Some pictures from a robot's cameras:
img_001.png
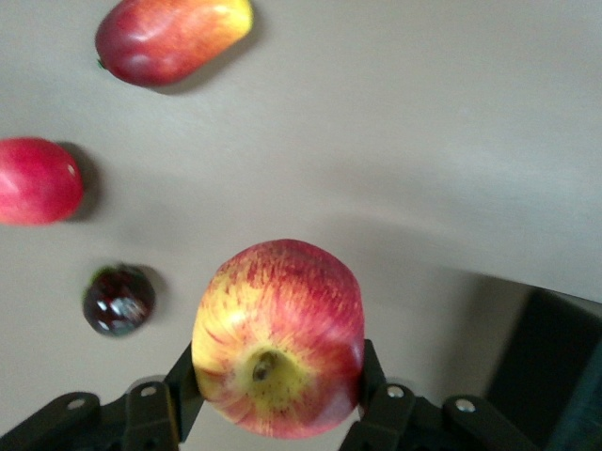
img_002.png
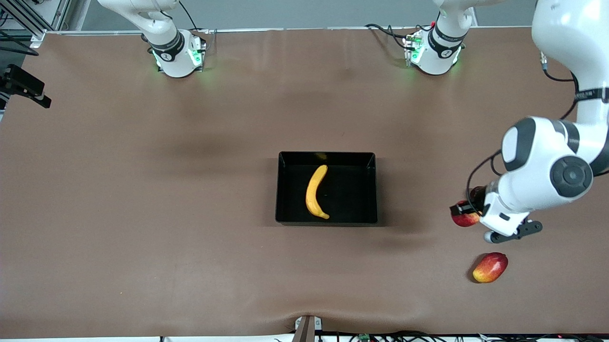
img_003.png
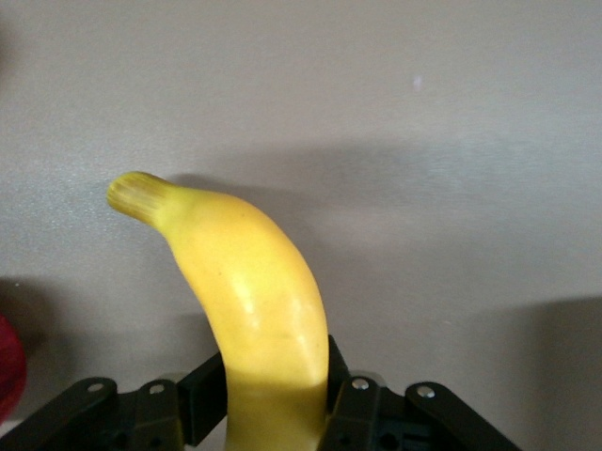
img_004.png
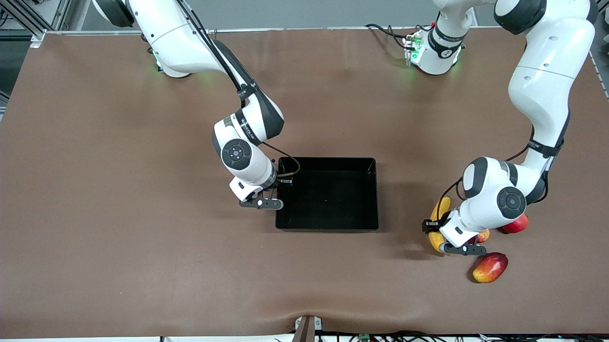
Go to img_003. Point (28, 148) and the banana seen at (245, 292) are 126 mm apart.
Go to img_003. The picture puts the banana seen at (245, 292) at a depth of 111 mm.
